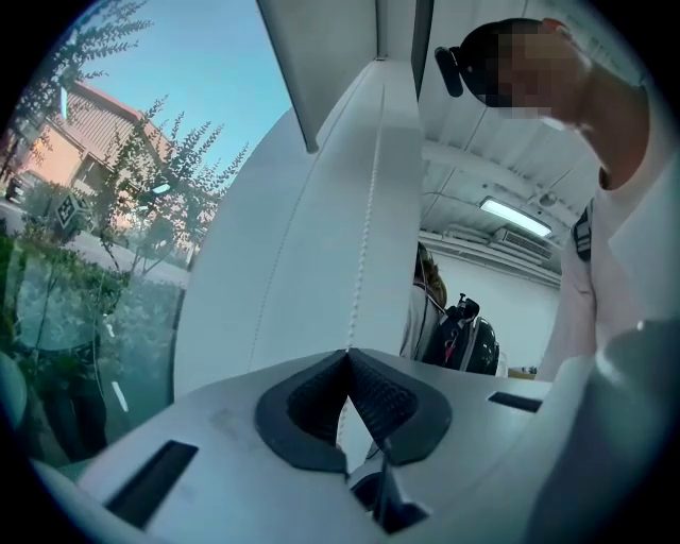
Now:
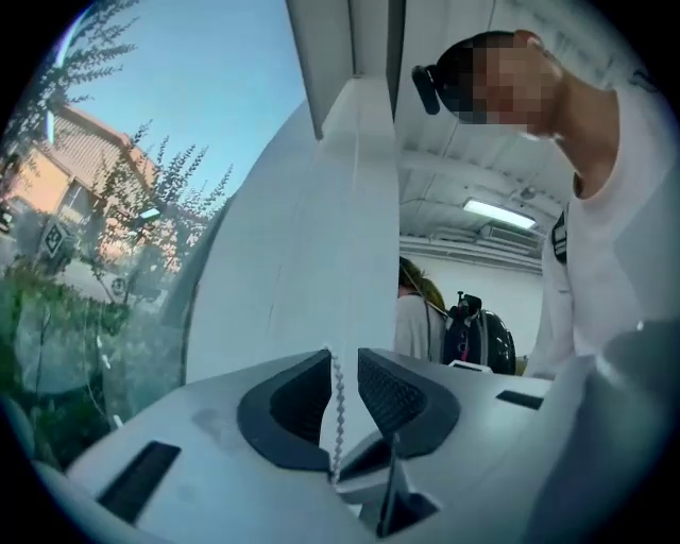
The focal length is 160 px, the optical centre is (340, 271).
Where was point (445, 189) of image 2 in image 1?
[463, 186]
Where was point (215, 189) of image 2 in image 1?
[228, 167]
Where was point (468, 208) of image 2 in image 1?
[484, 208]
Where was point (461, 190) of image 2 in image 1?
[480, 188]
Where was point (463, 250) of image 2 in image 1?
[476, 251]
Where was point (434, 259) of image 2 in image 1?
[444, 257]
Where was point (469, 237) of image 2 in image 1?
[482, 238]
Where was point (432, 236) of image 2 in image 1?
[446, 233]
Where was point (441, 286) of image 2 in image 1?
[448, 283]
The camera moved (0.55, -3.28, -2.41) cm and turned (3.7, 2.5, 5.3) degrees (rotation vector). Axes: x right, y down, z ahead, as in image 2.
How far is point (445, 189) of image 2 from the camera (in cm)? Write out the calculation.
Same point in image 1: (463, 186)
Lens distortion: too large to triangulate
Estimated depth ≈ 159.8 cm
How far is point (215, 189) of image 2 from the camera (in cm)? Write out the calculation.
Same point in image 1: (228, 167)
Lens distortion: too large to triangulate
Estimated depth ≈ 202.1 cm
